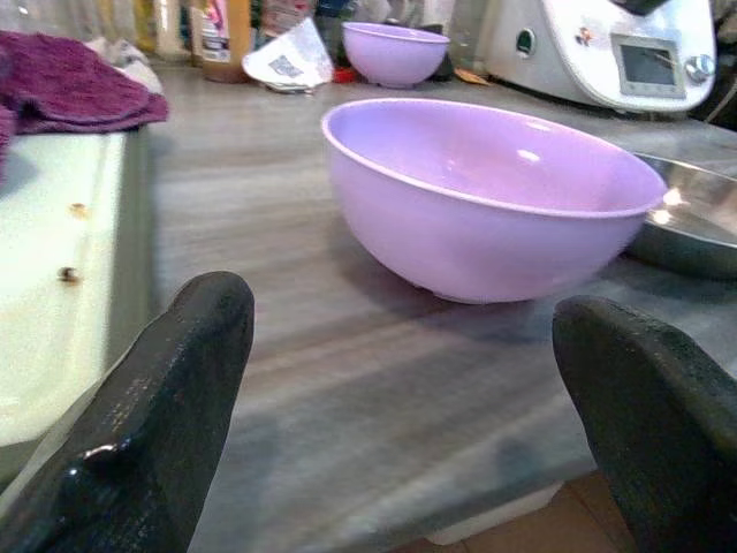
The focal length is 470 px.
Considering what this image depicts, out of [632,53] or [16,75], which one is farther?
[632,53]

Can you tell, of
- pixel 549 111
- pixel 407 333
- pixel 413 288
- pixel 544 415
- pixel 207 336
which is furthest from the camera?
pixel 549 111

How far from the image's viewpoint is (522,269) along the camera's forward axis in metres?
0.164

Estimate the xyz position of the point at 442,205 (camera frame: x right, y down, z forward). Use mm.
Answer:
(23, -23, 152)

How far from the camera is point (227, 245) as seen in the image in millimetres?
231

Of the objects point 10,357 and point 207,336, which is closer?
point 207,336

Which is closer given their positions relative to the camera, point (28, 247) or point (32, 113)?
point (28, 247)

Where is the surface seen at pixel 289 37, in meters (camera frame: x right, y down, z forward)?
(-0.100, -0.293, 0.567)

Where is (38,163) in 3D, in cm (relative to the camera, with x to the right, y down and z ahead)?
(-16.7, -5.7, 23.2)

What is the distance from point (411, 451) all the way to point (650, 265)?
0.203 metres

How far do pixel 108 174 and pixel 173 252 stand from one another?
0.184 feet

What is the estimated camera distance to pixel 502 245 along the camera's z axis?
15.5cm

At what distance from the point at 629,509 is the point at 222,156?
1.057ft

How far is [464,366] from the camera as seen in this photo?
180 millimetres

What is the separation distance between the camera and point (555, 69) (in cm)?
63.0

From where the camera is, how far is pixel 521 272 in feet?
0.545

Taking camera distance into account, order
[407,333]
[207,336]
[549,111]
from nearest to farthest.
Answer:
1. [207,336]
2. [407,333]
3. [549,111]

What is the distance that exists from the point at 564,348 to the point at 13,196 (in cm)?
22.5

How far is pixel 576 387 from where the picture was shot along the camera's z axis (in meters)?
0.092

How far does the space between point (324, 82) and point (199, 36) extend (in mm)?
151

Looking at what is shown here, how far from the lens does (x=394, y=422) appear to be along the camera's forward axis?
0.155 meters

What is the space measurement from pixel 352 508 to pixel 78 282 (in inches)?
4.56

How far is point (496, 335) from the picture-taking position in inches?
7.85
